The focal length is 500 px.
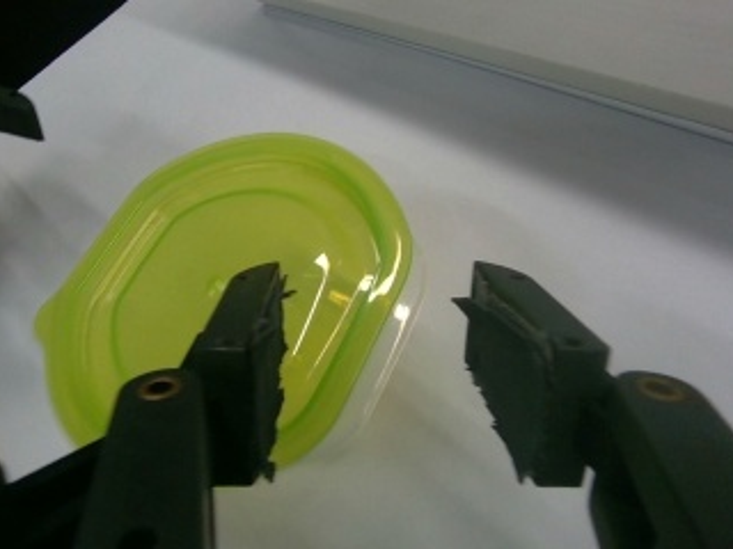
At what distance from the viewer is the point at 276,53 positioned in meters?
0.28

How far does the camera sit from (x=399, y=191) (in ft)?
0.69

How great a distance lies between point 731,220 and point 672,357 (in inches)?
2.02

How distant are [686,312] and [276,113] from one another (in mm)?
200

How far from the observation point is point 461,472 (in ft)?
0.49

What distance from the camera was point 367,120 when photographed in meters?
0.23

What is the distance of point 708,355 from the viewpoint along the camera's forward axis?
14.8cm

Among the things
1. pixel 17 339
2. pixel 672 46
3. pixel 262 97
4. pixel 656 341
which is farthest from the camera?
pixel 262 97

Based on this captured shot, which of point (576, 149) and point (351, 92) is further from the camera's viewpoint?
point (351, 92)

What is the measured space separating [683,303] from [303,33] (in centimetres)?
23.7

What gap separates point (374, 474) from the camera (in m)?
0.16

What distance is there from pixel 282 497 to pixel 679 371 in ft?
0.41

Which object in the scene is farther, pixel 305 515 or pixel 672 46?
pixel 672 46

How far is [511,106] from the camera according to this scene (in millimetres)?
213

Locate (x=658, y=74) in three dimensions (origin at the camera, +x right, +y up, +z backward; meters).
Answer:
(0.102, 0.071, -0.181)

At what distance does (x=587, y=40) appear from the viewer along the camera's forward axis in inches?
7.85

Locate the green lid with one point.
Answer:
(227, 275)

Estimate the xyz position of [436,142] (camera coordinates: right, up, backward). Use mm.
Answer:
(29, 57, -216)
